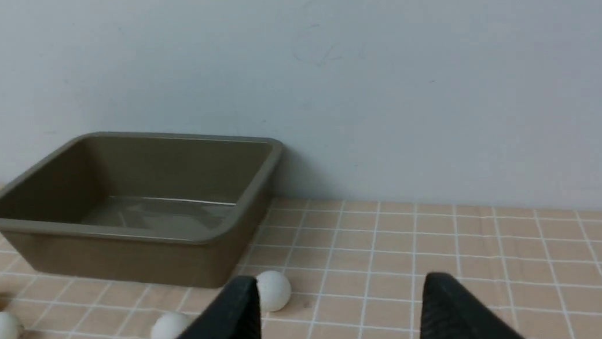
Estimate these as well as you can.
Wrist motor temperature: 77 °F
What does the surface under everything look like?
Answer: It is a beige, tile-like surface with a grid of pale lines.
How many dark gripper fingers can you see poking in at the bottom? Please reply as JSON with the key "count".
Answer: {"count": 2}
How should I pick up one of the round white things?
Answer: Gently, so it doesn't roll away.
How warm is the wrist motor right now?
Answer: The wrist motor is at 77 °F.
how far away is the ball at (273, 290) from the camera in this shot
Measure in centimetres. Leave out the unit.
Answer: 51.2
